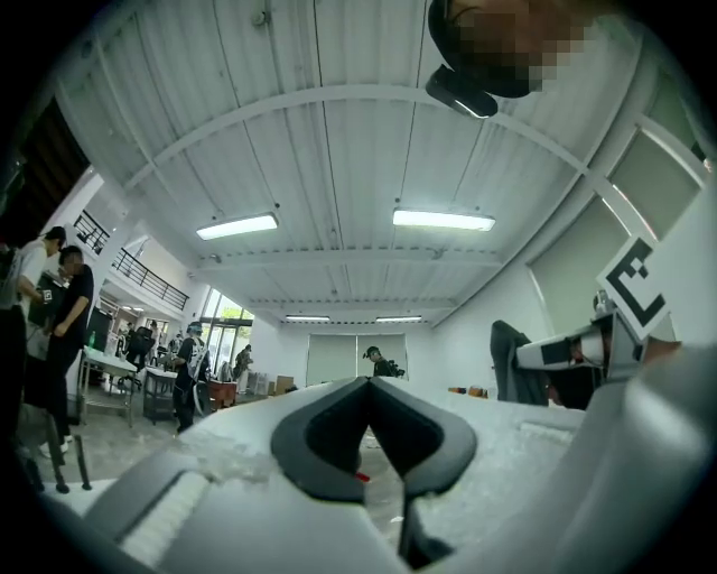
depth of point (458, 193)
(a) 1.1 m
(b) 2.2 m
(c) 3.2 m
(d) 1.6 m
(d)
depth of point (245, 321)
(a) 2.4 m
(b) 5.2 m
(b)
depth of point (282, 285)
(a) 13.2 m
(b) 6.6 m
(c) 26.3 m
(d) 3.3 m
(d)
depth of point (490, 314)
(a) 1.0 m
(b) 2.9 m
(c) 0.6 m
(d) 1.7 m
(b)
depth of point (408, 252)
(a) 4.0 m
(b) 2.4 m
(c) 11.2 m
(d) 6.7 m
(b)
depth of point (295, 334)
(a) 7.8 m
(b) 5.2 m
(b)
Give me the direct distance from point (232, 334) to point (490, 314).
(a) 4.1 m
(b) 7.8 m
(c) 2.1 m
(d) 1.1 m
(b)
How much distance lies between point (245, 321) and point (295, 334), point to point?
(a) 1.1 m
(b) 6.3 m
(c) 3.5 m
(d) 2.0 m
(d)
